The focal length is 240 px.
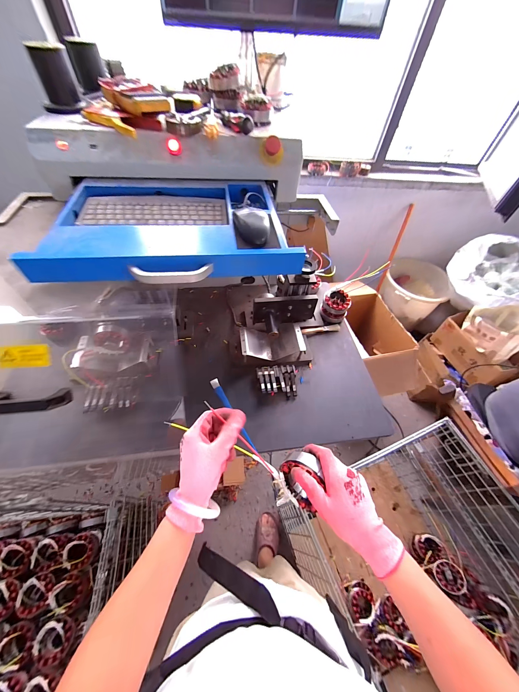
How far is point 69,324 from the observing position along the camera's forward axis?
0.73 meters

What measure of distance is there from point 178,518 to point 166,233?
471 mm

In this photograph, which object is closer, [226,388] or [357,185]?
[226,388]

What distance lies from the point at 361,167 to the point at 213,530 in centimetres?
190.9

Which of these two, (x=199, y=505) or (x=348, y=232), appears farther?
(x=348, y=232)

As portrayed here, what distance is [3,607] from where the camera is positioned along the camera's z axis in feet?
2.22

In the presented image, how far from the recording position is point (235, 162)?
0.56m

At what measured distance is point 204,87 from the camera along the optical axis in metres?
0.68

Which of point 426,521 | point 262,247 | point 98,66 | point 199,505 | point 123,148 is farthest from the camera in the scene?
point 426,521

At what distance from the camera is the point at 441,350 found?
139.4cm

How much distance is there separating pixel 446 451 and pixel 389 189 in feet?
4.24

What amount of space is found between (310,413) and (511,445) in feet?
2.51

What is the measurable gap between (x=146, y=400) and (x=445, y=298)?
66.86 inches

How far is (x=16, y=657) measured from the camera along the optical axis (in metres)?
0.62

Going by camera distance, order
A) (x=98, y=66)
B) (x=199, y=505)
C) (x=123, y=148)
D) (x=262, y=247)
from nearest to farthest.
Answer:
1. (x=199, y=505)
2. (x=262, y=247)
3. (x=123, y=148)
4. (x=98, y=66)

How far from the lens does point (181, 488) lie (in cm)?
31.4

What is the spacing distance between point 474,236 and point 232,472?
6.173 feet

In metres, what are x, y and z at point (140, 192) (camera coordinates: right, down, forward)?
(-0.272, -0.351, 0.558)

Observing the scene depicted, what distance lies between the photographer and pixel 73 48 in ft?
2.02

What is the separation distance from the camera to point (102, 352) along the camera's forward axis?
65.7 cm

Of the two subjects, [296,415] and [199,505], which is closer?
[199,505]

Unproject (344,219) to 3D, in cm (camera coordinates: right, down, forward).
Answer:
(49.2, -73.2, 141.3)

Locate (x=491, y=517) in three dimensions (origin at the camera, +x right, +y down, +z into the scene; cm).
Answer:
(74.4, 55.0, 78.3)
